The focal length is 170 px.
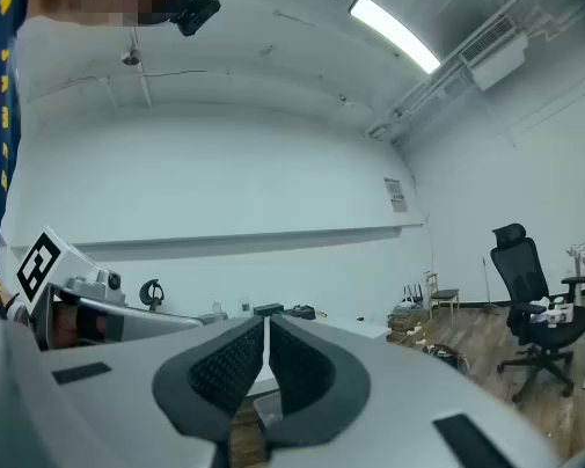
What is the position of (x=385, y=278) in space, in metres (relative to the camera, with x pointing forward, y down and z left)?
(2.154, 0.577, -1.212)

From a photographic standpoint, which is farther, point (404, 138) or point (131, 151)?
point (404, 138)

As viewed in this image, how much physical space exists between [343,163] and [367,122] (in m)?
0.97

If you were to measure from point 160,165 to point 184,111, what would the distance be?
0.74 metres

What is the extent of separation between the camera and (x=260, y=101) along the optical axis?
175.3 centimetres

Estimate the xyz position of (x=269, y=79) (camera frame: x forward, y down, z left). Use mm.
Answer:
(1479, -1637, 203)

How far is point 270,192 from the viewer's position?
1.62m

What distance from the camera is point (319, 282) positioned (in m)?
1.78

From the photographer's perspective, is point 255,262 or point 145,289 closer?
point 145,289

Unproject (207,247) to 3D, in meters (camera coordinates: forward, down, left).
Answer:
(1.431, 0.120, 0.742)

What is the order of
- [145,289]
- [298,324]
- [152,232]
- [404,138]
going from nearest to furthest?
1. [298,324]
2. [145,289]
3. [152,232]
4. [404,138]

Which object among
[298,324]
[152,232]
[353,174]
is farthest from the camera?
[353,174]

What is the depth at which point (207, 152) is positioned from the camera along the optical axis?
1461mm

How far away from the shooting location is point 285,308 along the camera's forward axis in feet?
5.18

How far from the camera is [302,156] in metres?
1.88

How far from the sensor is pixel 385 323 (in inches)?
79.21

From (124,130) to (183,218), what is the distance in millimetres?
1238

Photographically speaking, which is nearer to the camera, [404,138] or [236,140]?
[236,140]

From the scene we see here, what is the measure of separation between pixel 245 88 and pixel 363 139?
1.85 m

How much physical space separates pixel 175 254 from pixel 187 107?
5.286ft

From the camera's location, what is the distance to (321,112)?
207.5 centimetres

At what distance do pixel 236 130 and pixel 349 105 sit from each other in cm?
141.4

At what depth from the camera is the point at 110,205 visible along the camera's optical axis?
1.01 m
